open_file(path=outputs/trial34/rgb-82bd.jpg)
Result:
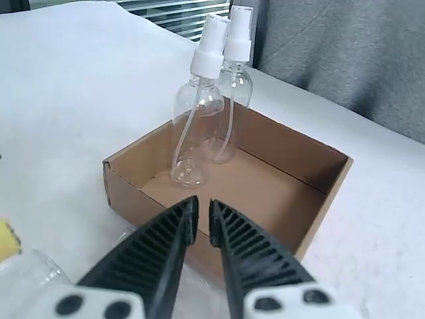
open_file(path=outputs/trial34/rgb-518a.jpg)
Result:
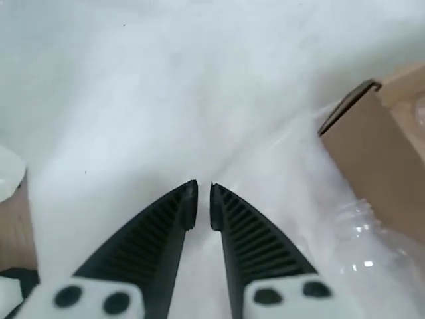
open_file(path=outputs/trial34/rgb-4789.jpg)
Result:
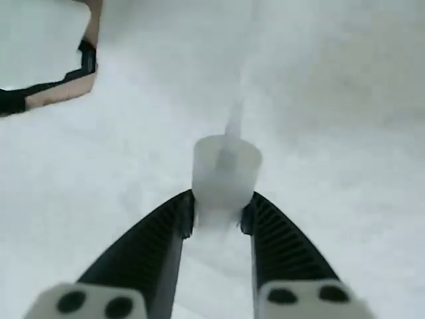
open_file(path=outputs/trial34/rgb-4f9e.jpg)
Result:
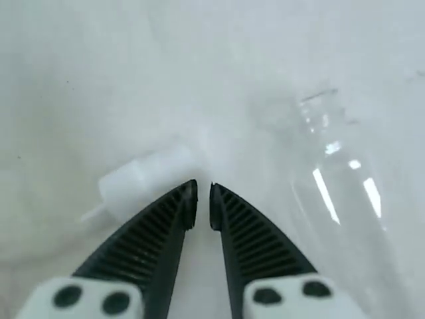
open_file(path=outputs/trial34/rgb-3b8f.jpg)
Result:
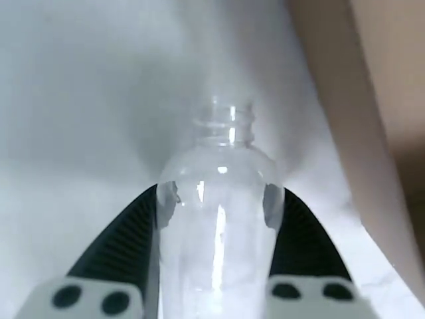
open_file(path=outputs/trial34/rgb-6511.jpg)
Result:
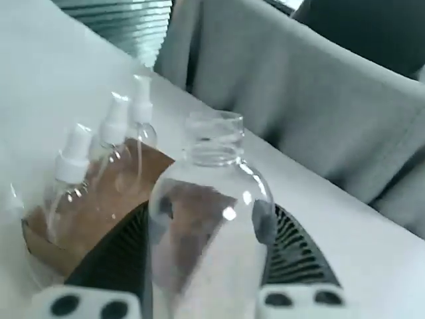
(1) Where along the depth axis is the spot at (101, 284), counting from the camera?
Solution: 8 cm
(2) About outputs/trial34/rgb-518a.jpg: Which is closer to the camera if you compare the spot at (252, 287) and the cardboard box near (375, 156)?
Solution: the spot at (252, 287)
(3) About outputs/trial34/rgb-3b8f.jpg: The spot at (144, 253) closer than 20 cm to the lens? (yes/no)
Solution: yes
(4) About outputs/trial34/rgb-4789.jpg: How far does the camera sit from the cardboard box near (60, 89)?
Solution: 19 cm
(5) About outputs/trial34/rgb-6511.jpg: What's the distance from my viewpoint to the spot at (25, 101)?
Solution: 41 cm
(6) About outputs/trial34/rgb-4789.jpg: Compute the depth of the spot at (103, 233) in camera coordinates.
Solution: 22 cm
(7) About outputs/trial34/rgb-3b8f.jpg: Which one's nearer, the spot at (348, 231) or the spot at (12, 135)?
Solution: the spot at (12, 135)
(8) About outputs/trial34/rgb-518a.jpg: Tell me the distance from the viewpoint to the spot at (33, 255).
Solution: 14 cm
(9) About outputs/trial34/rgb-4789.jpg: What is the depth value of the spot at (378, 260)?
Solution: 18 cm
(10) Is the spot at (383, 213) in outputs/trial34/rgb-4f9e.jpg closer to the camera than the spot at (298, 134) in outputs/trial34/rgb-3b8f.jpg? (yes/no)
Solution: no
